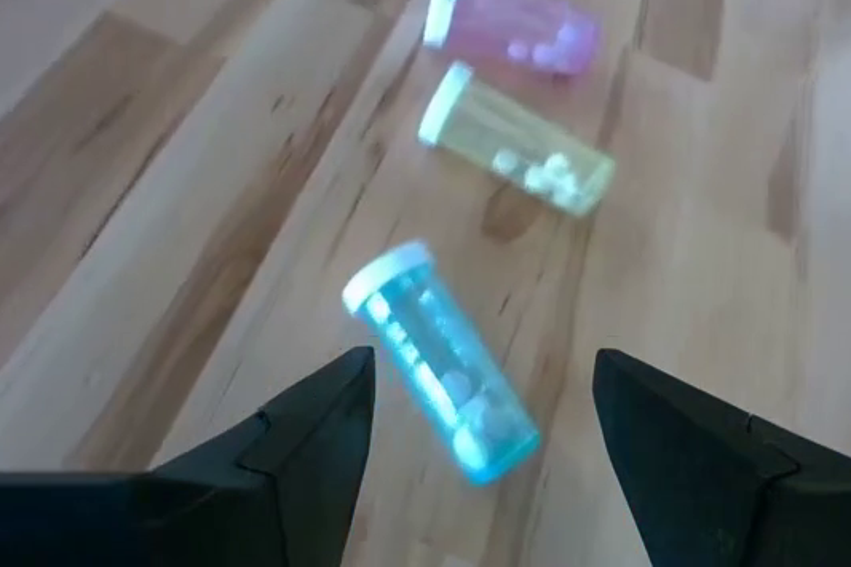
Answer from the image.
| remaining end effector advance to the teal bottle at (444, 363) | 2.7 centimeters |
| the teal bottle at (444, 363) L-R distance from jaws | 1.1 centimeters left |
